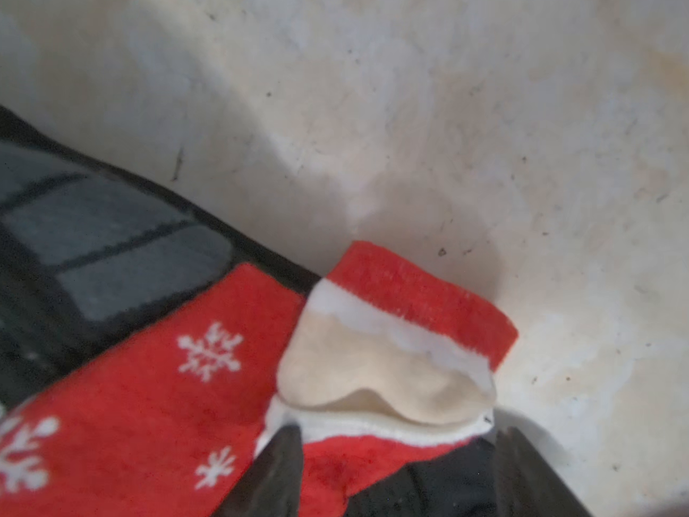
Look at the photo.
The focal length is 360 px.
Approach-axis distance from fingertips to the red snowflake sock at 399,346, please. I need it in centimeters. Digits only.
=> 0.8
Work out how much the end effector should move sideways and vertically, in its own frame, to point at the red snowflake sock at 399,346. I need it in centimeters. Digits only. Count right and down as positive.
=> (0.3, -2.3)
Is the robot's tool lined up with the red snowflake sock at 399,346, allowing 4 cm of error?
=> yes
